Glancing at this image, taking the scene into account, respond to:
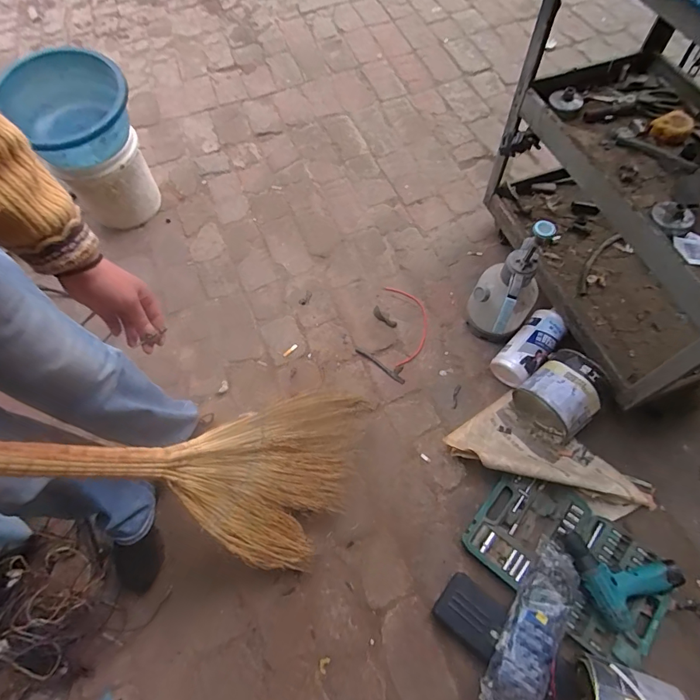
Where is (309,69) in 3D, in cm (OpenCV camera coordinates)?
(-15.4, -106.6, 161.2)

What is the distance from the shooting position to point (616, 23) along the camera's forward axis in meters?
1.77

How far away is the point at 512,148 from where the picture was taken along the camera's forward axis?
1.02 meters

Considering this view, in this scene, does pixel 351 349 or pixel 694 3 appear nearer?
pixel 694 3

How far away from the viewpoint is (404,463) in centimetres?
103.9

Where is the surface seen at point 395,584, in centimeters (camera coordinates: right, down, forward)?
(9.9, 50.4, 91.1)

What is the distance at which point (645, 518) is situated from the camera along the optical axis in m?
0.93

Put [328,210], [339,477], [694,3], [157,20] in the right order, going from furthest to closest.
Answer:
[157,20] > [328,210] > [339,477] > [694,3]

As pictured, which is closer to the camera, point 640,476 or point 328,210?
point 640,476

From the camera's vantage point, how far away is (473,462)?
1012 millimetres

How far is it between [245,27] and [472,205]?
1242mm

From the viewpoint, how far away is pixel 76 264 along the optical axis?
1.563ft

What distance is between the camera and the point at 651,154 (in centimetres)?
90.6

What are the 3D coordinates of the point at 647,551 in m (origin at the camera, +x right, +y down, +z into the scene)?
(0.628, 0.425, 0.898)

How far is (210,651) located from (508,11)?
7.585ft

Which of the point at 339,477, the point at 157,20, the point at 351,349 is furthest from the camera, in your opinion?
the point at 157,20

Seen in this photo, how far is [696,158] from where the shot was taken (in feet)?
2.94

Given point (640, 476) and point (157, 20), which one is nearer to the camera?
point (640, 476)

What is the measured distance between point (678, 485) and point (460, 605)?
578mm

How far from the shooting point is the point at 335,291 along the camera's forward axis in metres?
1.26

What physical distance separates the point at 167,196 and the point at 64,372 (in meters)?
0.98

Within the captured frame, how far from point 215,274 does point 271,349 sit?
318 millimetres

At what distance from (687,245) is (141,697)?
54.24 inches
